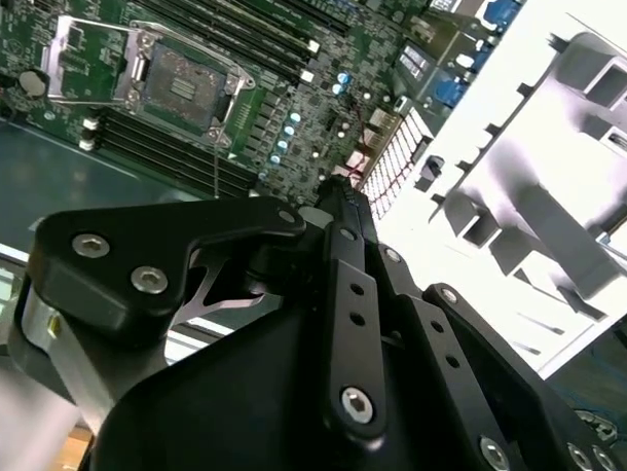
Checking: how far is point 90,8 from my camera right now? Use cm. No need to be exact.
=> 30 centimetres
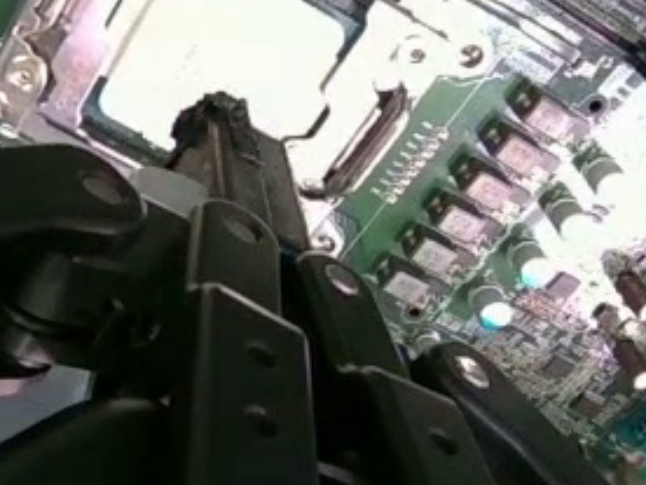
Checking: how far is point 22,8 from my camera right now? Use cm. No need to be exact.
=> 19 centimetres
